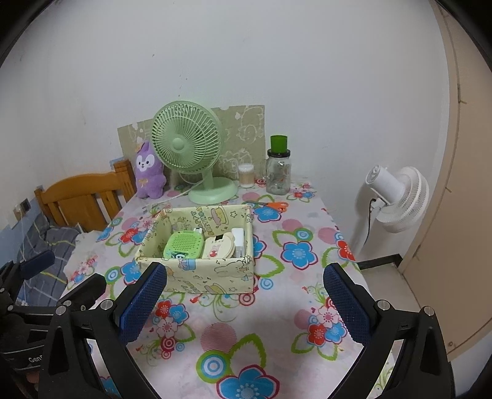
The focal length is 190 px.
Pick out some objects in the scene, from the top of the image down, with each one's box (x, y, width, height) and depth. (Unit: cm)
- green desk fan: [151, 101, 87, 104]; 42.9 cm
- green plastic cup: [270, 135, 18, 18]; 52.4 cm
- purple plush toy: [135, 141, 31, 58]; 61.8 cm
- clear glass jar: [266, 149, 25, 46]; 55.9 cm
- orange scissors: [247, 201, 42, 12]; 54.4 cm
- patterned storage box: [135, 205, 119, 89]; 28.1 cm

